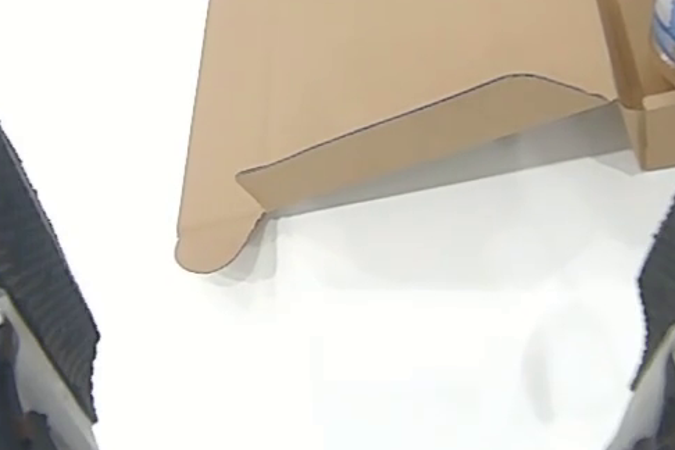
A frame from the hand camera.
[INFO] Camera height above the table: 0.334 m
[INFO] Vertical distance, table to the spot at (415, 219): 0.000 m
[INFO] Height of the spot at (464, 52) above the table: 0.049 m
